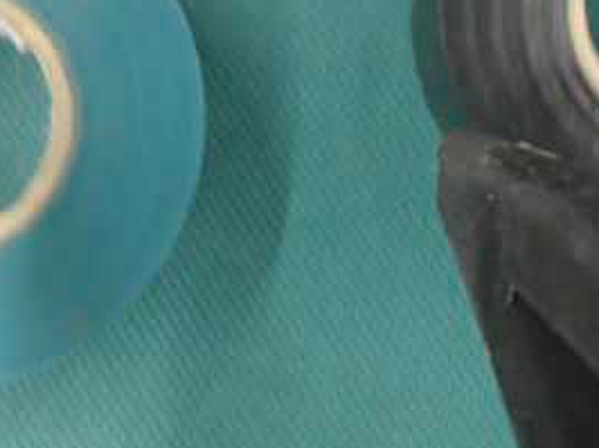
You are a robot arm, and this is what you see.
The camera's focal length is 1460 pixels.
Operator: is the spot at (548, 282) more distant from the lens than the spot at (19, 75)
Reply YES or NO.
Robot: NO
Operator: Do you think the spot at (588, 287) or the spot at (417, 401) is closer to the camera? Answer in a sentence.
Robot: The closer one is the spot at (588, 287).
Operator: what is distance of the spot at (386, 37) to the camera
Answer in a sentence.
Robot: I'd say 21.1cm.
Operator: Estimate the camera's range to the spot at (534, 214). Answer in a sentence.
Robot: It's roughly 12.5cm from the lens.
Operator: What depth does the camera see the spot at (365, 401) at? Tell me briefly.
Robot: 21.1cm, roughly.
